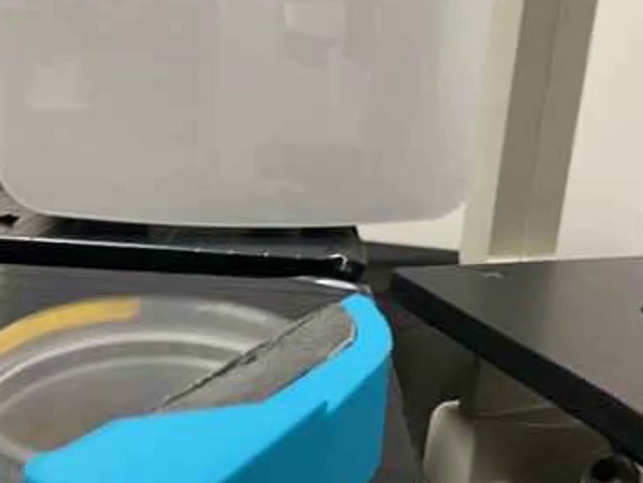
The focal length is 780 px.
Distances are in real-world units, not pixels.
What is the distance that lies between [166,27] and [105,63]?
36mm

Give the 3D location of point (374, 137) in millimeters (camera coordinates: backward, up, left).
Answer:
(-422, 56, -28)

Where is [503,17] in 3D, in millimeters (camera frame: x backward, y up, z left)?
(-344, 97, -79)

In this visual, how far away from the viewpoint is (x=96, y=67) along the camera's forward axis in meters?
0.393

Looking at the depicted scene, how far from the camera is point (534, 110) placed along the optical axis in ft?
1.157

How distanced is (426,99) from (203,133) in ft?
0.401

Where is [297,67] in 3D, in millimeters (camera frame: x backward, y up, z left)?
(-412, 92, 13)

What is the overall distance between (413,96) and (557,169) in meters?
0.096

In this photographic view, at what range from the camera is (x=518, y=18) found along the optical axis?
338 millimetres

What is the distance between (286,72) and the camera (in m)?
0.411

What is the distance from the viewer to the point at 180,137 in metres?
0.400

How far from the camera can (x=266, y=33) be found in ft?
1.328

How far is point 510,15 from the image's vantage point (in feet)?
1.119

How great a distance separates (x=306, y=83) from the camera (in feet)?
1.357

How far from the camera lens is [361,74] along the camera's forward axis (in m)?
0.418
